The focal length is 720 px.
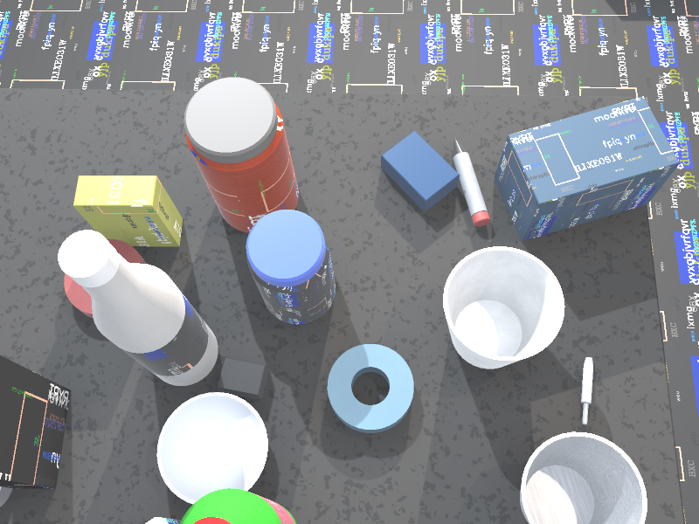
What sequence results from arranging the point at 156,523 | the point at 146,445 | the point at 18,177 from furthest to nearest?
the point at 18,177 > the point at 146,445 > the point at 156,523

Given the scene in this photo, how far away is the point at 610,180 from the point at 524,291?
0.376ft

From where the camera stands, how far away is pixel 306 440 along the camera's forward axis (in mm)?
599

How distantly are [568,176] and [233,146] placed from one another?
10.77 inches

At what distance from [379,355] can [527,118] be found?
0.285m

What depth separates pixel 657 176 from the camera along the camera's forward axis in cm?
60.7

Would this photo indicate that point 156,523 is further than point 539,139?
No

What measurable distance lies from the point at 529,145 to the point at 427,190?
99 millimetres

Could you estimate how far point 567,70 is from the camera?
1818 mm

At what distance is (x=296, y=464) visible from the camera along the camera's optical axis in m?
0.592

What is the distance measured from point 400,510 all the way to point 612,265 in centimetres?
28.6

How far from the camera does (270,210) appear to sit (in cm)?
63.0

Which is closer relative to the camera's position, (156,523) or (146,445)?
(156,523)

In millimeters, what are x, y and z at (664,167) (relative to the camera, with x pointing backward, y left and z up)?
(-592, -260, 78)

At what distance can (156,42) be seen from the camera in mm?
1900

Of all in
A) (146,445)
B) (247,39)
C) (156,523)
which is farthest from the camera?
(247,39)

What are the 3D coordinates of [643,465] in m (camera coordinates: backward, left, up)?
(-0.581, -0.238, -0.165)

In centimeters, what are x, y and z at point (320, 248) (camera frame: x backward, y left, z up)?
(-54.2, 2.2, 1.0)

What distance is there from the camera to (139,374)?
2.051 ft

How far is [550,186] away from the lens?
589mm

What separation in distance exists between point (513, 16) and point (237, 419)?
1.592 m

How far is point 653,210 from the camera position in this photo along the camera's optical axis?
1.667m
